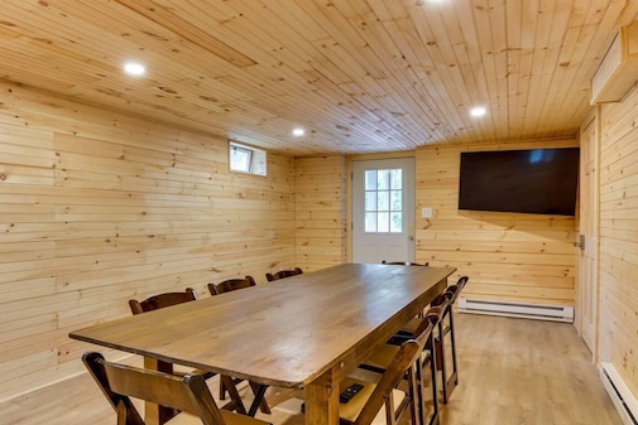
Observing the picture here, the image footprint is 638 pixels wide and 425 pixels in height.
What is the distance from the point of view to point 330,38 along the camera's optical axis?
2.22 m

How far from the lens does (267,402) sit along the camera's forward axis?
8.69ft

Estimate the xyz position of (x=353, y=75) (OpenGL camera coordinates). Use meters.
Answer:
(0.22, 0.91, -2.77)

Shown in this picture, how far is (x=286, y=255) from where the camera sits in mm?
6127

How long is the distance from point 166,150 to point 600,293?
4018 millimetres

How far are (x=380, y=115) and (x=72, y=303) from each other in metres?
3.06

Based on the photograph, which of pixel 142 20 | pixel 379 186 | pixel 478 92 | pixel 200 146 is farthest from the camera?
pixel 379 186

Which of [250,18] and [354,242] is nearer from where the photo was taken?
[250,18]

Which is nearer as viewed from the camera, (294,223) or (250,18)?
(250,18)

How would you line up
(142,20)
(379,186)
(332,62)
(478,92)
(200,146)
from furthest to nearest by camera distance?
(379,186) > (200,146) > (478,92) > (332,62) > (142,20)

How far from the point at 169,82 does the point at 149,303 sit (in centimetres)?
157

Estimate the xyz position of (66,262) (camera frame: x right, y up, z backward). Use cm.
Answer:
(-196, -39, -309)

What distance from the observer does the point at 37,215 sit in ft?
9.57

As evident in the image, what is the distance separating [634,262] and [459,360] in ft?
5.46

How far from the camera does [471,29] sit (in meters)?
2.17

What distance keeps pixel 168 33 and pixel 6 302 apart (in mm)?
2145

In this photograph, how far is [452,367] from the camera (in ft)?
10.4

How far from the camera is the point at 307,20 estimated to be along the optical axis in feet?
6.62

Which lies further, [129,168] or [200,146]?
[200,146]

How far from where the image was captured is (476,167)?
212 inches

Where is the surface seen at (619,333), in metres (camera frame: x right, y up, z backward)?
(1.99, -0.81, -2.79)

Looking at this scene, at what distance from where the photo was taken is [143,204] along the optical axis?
3.76m

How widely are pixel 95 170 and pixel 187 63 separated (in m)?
1.45
